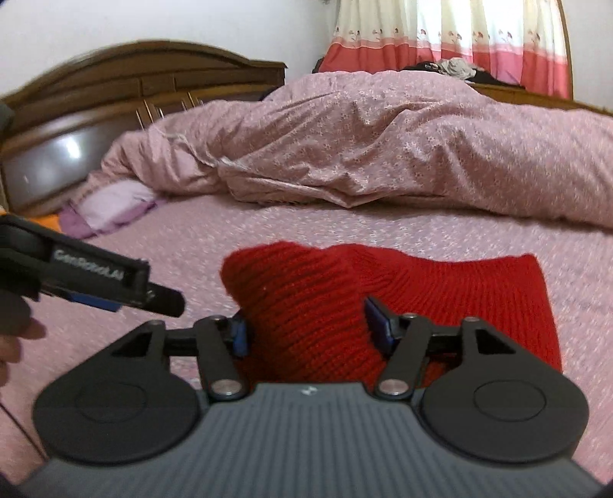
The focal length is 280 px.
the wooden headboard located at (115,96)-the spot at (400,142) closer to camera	the spot at (400,142)
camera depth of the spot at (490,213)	43 centimetres
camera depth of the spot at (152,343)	7 centimetres
